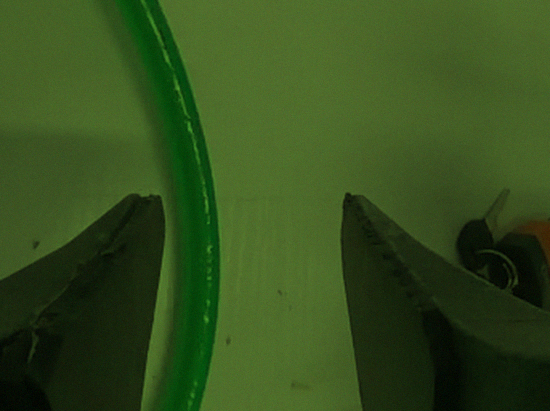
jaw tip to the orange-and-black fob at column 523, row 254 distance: 20.6 cm.
